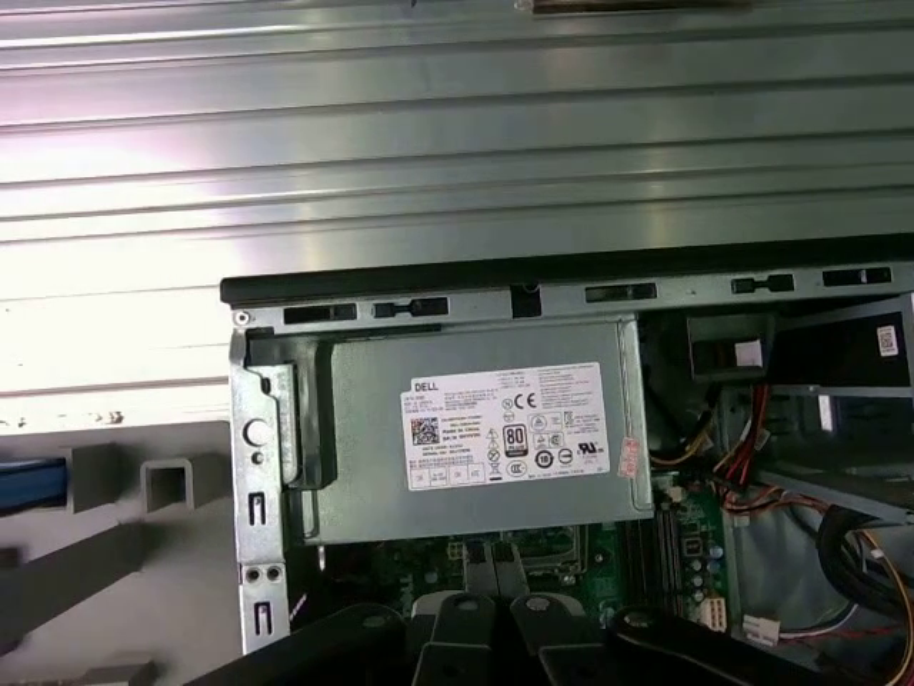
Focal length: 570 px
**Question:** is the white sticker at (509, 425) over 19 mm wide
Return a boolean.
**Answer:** true

